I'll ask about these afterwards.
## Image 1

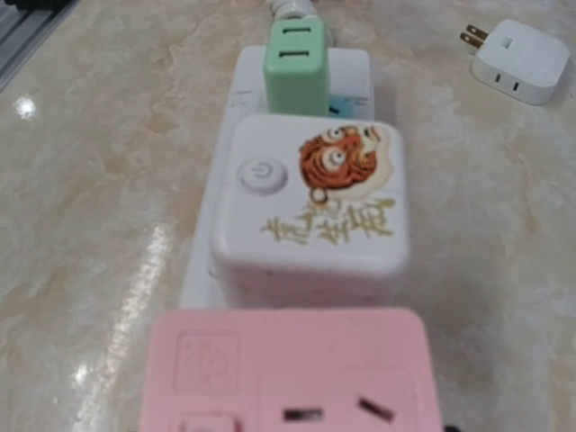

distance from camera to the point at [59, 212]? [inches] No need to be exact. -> 9 inches
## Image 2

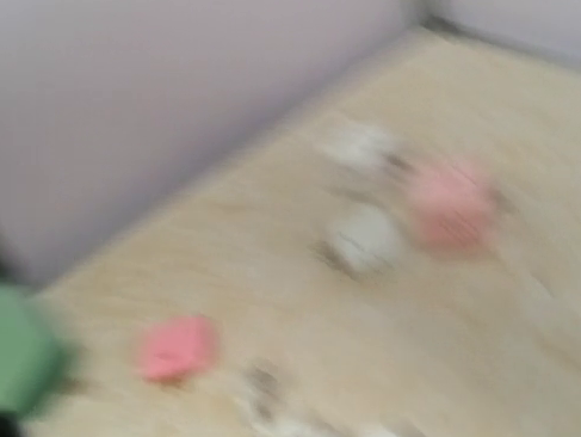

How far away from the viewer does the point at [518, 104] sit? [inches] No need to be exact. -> 26 inches
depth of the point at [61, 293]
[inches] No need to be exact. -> 27 inches
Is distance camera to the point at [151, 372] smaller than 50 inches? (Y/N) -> Y
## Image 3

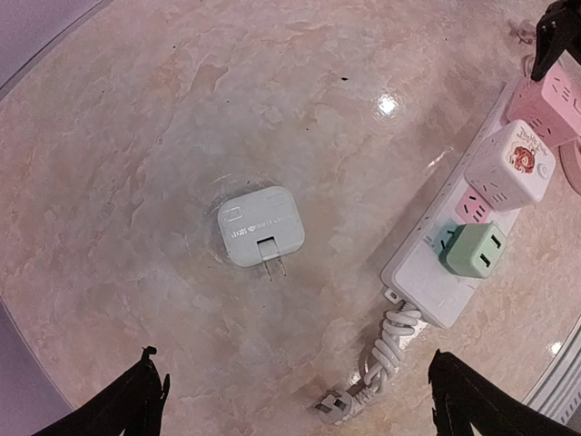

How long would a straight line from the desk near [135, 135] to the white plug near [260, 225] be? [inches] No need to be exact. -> 6 inches
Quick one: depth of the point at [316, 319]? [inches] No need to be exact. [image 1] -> 4 inches
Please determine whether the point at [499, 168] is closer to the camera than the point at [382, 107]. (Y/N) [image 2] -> Y
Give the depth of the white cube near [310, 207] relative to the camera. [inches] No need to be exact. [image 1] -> 5 inches
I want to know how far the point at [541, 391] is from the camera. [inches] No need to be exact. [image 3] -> 11 inches
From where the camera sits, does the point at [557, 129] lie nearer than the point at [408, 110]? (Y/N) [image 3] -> Y
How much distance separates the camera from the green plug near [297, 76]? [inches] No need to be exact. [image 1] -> 7 inches
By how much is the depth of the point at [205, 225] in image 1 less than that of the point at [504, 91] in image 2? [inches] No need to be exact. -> 20 inches
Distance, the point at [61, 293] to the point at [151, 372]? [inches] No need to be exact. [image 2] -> 9 inches
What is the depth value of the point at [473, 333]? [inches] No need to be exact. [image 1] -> 8 inches
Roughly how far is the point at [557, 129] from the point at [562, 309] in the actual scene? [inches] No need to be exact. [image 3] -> 9 inches
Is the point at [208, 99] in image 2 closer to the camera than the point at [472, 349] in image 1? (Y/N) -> N
